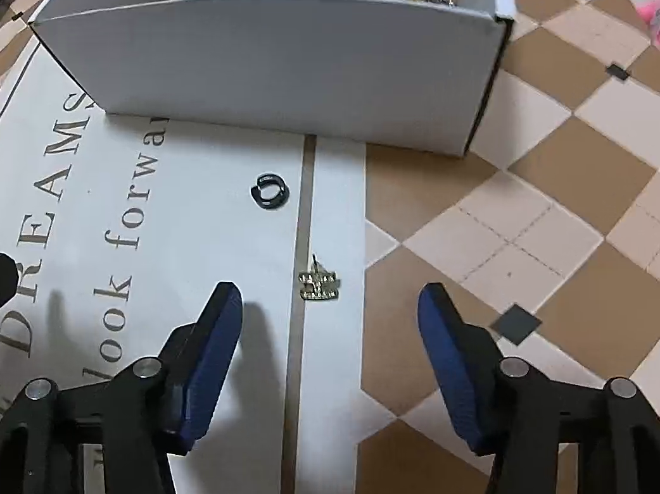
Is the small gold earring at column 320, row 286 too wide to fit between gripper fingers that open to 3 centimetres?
No

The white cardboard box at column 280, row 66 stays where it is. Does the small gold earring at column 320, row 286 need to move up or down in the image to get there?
Up

